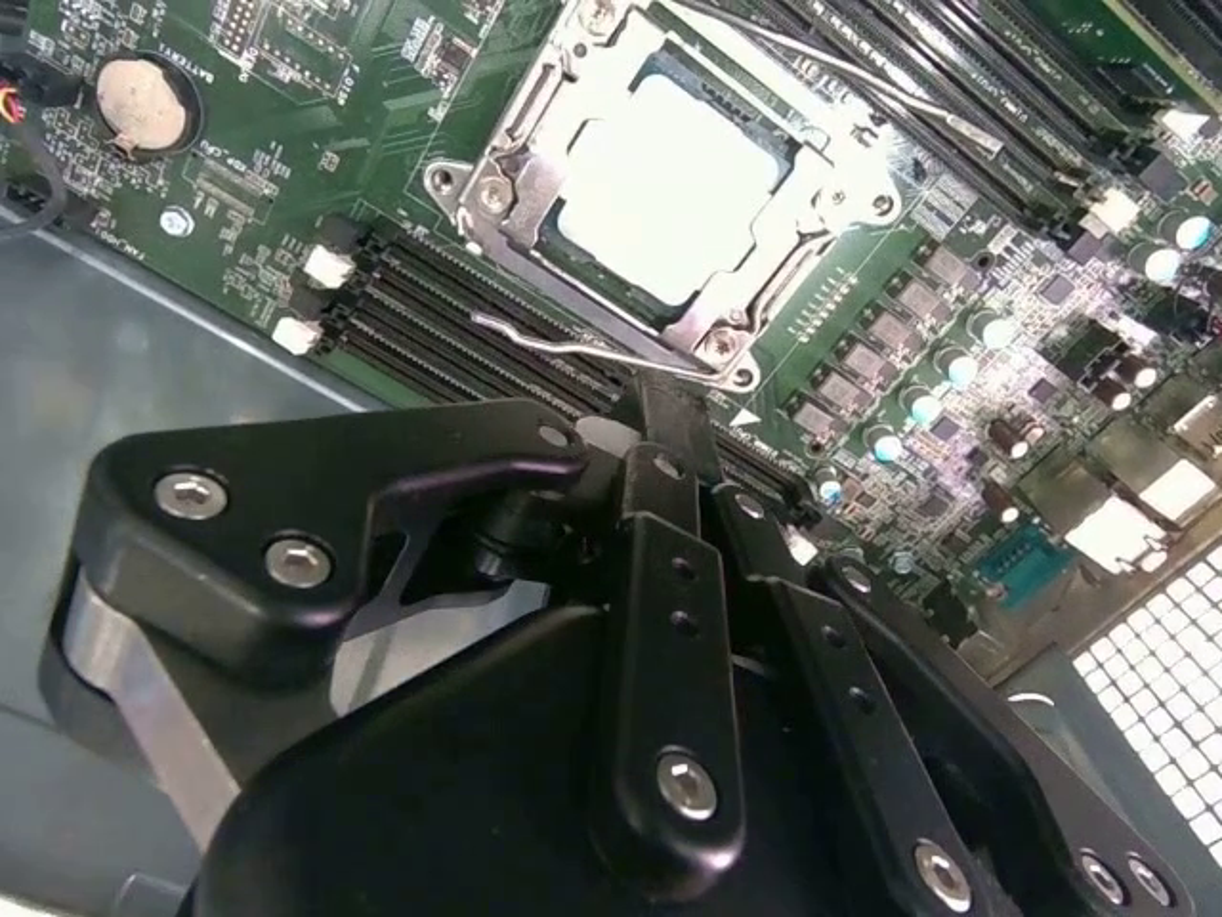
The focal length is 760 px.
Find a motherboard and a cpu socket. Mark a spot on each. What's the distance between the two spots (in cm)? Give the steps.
Motherboard: at (909, 228), depth ≈ 19.4 cm
Cpu socket: at (663, 180), depth ≈ 18.1 cm
Gap in the image plane ≈ 6.5 cm
Depth gap = 19.4 − 18.1 = 1.3 cm
Straight-line distance = √(gap in the image plane² + depth gap²) = √(6.5² + 1.3²) = 6.6 cm
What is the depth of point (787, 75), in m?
0.175
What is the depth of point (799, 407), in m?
0.212
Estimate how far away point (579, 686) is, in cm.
7.7
